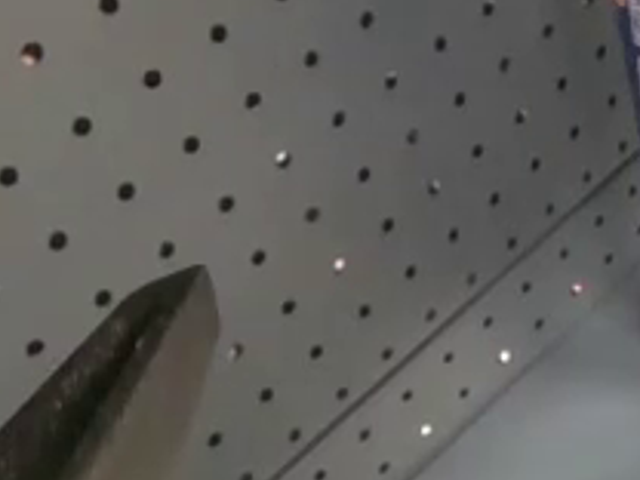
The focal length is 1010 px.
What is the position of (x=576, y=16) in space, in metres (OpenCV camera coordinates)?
(0.104, -0.090, 0.404)

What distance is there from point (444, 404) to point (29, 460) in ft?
1.163

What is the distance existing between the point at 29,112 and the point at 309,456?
17.4cm

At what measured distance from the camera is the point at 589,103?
0.427 meters

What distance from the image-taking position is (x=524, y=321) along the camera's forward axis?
1.476 ft

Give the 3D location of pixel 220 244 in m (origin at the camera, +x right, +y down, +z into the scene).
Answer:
(-0.032, 0.002, 0.354)

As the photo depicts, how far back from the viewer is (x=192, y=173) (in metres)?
0.340

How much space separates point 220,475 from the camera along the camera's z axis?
38.6 centimetres

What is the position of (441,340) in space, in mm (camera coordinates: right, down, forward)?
(52, 42, 427)

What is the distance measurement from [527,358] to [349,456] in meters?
0.100

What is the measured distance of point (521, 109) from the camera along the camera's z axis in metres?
0.408

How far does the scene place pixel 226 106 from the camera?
13.29 inches

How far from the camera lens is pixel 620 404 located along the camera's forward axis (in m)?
0.425

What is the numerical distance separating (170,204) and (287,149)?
1.76 inches

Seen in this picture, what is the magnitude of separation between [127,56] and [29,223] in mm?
56

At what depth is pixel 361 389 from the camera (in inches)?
16.22

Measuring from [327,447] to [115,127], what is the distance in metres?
0.159

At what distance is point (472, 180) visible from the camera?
16.04 inches
